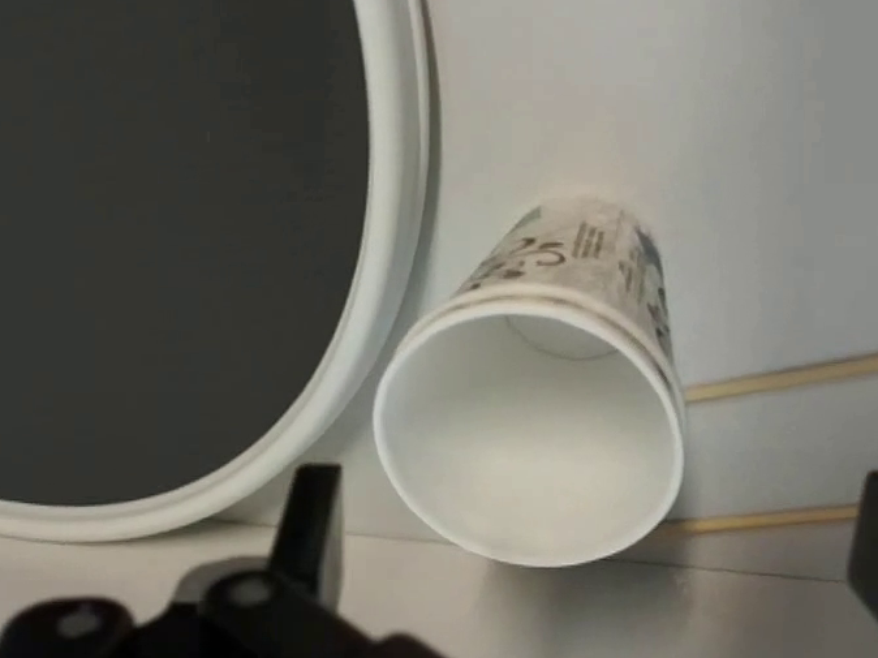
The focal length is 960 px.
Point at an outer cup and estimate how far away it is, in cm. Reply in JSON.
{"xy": [526, 404], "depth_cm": 31.1}
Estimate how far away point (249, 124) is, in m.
0.348
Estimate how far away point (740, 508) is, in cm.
40.8
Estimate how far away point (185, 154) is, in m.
0.362
